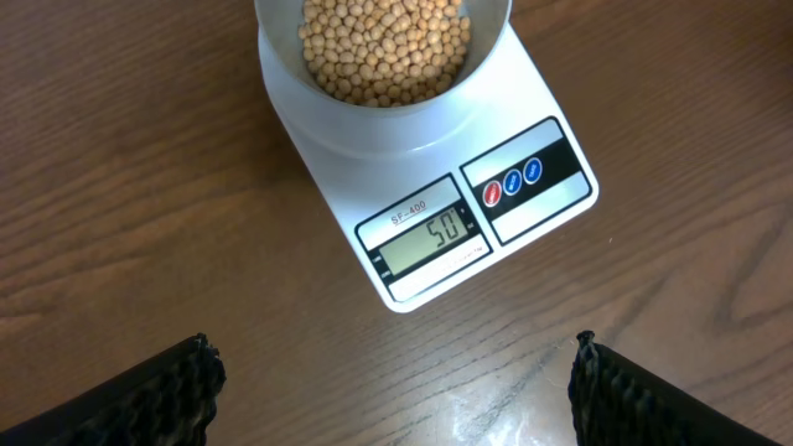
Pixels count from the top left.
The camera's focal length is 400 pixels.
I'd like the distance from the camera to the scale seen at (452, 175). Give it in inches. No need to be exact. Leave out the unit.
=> 10
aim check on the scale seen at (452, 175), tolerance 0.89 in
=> no
